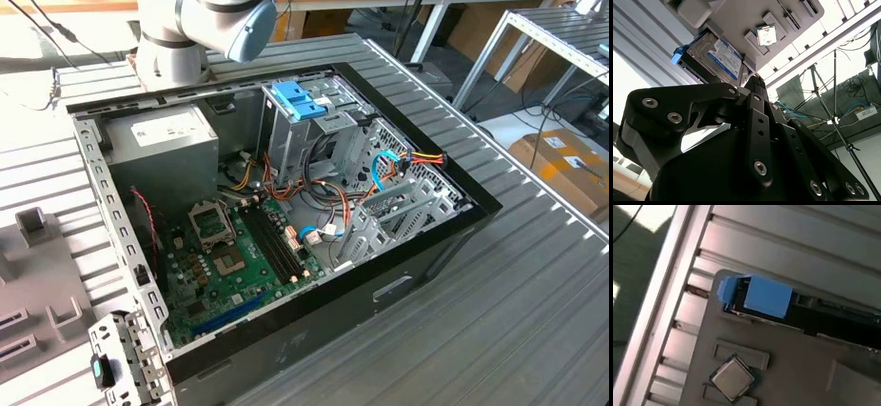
> How far away does the grey holder tray at x=799, y=368 sit from the point where this was shot?
About 36.9 centimeters.
> Determine whether the loose processor chip at x=734, y=379 is positioned at a distance of less than 20 centimeters from the camera.
Nope.
> Report the point-to-point distance between the grey holder tray at x=799, y=368 and the loose processor chip at x=734, y=379.
About 6.9 centimeters.
